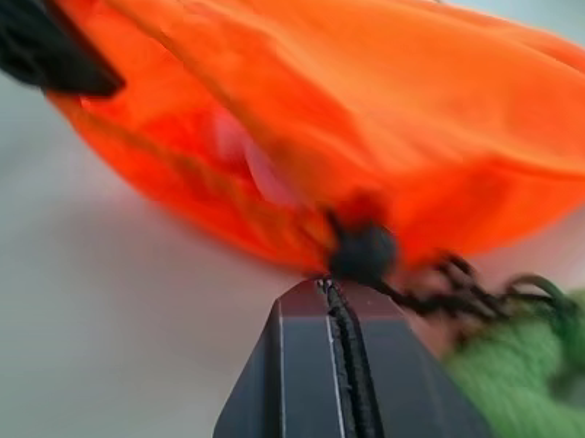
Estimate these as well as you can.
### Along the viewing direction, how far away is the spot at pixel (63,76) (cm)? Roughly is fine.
approx. 17 cm

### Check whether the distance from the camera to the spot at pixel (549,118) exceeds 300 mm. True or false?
false

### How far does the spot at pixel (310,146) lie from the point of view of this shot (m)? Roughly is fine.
approx. 0.12 m

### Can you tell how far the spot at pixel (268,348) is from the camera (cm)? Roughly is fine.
approx. 7 cm

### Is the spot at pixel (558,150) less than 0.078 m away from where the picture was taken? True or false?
false

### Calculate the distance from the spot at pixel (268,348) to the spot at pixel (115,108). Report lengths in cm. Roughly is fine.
approx. 13 cm

